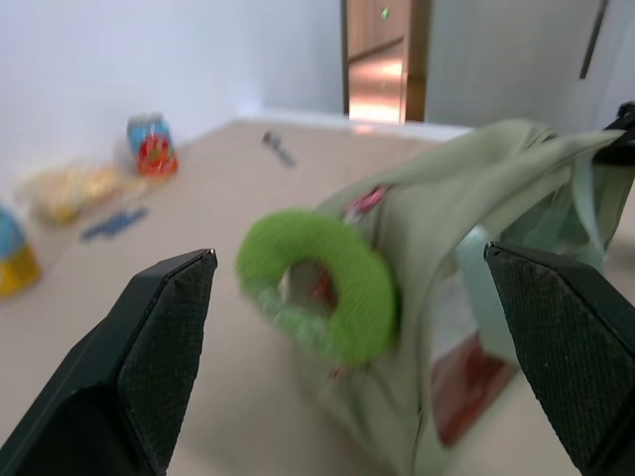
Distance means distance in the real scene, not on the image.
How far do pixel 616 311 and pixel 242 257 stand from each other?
0.128 metres

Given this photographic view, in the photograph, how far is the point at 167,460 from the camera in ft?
0.232

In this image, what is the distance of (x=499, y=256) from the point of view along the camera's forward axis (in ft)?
0.324

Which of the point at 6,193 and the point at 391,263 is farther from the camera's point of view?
the point at 6,193

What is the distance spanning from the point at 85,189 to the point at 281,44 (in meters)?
0.629

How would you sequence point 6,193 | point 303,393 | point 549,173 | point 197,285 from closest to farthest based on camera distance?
point 197,285
point 549,173
point 303,393
point 6,193

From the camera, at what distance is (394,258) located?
152 mm

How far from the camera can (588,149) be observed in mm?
213

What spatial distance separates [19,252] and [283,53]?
30.11 inches

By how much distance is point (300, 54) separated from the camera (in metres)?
1.005

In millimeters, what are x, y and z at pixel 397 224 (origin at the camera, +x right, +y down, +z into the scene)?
(31, -5, 154)

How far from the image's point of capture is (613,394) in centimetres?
6.1

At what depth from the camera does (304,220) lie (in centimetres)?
15.3

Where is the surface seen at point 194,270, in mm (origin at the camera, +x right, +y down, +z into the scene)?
(-29, 8, 91)

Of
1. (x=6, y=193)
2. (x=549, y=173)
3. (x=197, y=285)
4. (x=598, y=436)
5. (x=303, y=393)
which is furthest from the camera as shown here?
(x=6, y=193)

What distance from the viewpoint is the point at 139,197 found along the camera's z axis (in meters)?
0.554

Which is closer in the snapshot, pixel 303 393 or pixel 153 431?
pixel 153 431

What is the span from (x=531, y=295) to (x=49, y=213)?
0.567 m

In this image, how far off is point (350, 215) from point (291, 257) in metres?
0.030

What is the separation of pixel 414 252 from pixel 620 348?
0.088 metres

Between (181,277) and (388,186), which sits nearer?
(181,277)

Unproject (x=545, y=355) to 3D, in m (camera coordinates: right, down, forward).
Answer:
(0.046, 0.024, 0.079)

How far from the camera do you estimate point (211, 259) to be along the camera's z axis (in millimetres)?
106
